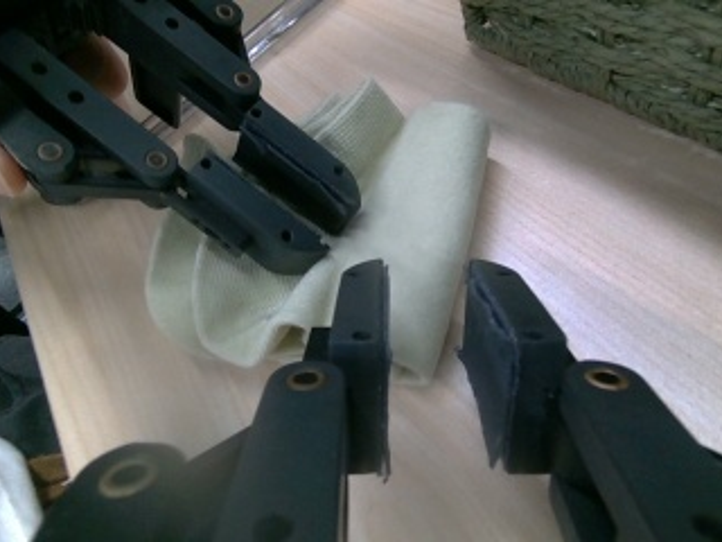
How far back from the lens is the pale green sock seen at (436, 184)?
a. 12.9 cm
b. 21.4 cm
a
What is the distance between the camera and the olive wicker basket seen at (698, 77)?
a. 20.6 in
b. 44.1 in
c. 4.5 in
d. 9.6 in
c
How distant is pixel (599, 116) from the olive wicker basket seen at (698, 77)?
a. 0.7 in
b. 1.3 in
b
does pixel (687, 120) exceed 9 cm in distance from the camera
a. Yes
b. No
a
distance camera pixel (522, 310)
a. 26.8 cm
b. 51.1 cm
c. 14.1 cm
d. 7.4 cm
d
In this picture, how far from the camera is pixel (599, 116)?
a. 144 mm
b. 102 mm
a
